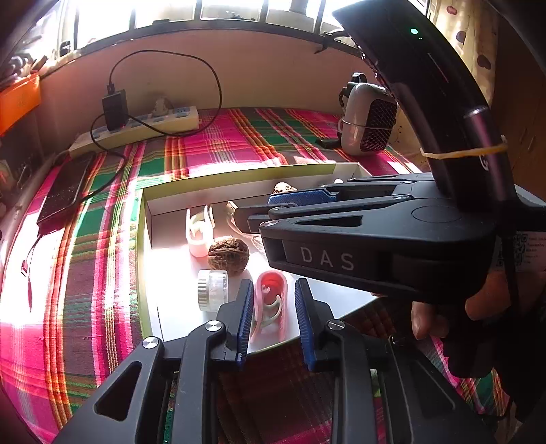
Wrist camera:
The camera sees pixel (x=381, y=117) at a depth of 278 millimetres.
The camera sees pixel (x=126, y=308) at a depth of 122 millimetres.
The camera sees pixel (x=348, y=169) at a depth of 238 millimetres.
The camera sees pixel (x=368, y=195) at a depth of 122 millimetres.
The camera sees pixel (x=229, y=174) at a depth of 183 millimetres.
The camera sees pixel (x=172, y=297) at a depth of 135 millimetres.
